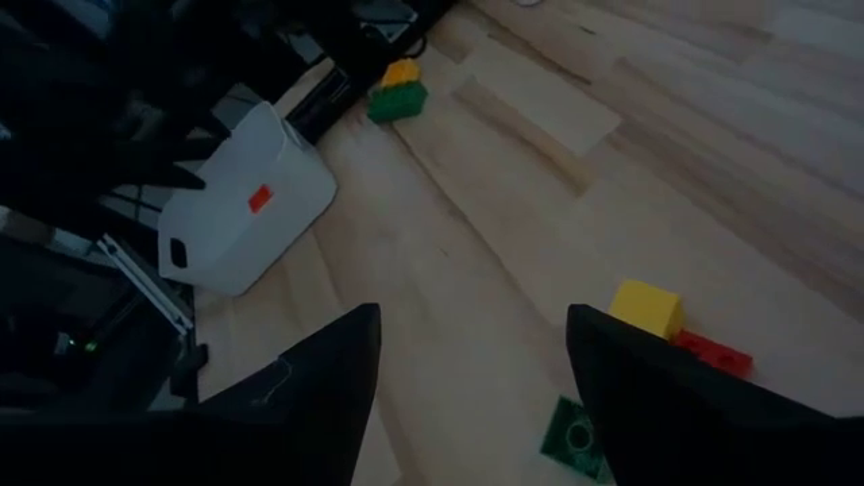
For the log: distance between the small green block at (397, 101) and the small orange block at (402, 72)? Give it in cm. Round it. 4 centimetres
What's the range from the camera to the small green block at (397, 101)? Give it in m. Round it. 0.46 metres
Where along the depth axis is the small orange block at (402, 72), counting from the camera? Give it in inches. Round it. 19 inches
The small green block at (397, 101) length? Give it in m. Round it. 0.07 metres
